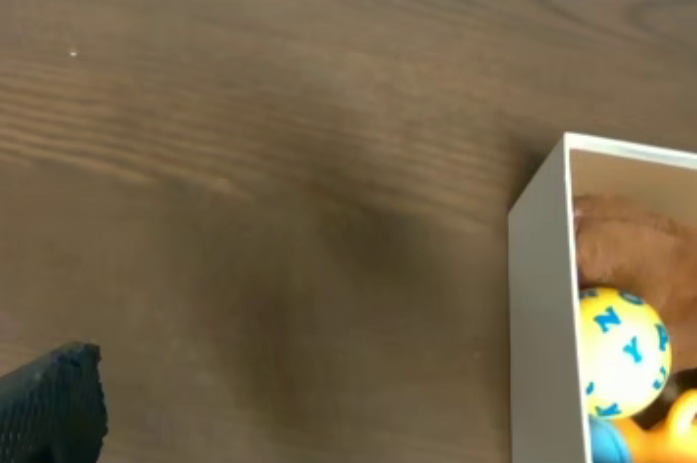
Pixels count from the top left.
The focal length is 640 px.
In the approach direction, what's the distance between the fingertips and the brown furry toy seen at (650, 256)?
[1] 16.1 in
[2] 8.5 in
2
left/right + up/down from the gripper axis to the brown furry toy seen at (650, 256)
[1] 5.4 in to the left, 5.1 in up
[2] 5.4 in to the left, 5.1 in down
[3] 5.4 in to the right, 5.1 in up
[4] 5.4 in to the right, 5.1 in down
4
